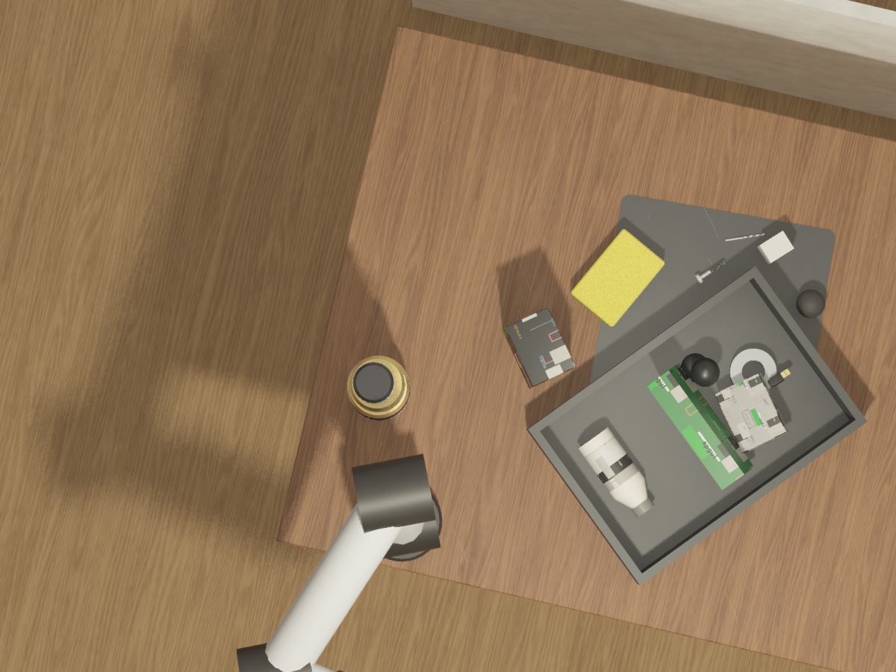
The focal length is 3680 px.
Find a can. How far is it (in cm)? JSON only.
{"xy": [373, 383], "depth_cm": 474.7}
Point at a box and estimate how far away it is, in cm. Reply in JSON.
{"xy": [538, 348], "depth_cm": 490.3}
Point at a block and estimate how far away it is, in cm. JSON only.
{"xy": [775, 247], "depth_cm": 502.8}
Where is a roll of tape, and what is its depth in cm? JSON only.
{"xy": [752, 356], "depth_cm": 504.3}
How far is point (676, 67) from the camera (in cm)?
590.4
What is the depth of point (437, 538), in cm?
485.8
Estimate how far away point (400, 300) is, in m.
5.066
